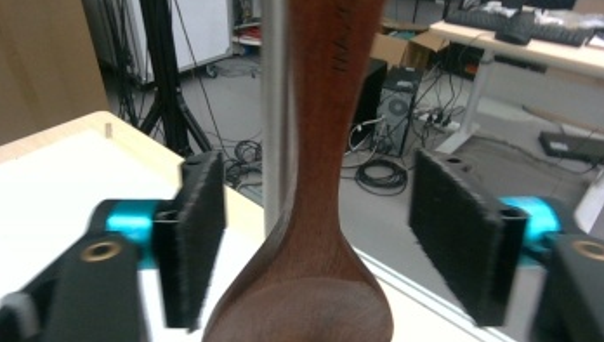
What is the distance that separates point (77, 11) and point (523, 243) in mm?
2116

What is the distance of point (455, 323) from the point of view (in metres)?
0.417

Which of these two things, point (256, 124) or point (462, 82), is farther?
point (462, 82)

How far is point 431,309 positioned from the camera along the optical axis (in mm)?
434

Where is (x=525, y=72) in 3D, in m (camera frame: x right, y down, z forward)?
(0.926, -0.413, 1.613)

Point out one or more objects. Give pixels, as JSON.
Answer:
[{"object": "spoon", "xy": [320, 217]}, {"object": "pole", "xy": [276, 87]}]

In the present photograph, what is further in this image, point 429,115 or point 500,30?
point 429,115

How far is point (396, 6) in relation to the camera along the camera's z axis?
119.03 inches

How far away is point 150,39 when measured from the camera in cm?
141.5

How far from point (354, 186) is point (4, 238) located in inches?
51.58

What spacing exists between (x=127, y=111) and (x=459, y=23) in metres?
1.347

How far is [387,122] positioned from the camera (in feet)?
5.748

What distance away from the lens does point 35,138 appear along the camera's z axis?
2.254ft

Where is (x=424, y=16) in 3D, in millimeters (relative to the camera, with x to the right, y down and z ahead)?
(946, -1201, 2959)

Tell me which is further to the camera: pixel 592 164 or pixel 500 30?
pixel 592 164

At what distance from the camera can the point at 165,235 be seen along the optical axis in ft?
0.247

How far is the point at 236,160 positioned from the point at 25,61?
1.075 m

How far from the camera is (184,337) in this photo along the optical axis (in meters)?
0.379
